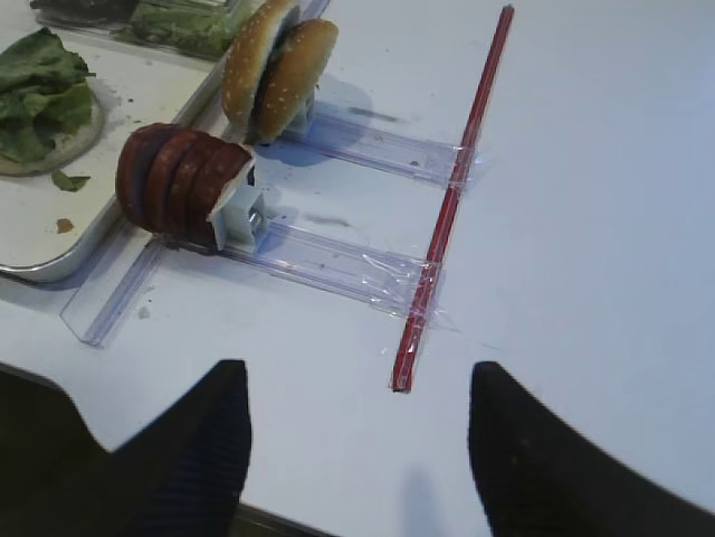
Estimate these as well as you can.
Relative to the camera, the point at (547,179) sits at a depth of 39.5 cm.
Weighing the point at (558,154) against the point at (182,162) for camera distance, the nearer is the point at (182,162).
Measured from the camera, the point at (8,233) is 33.7 cm away.
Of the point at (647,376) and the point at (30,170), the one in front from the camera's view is the point at (647,376).
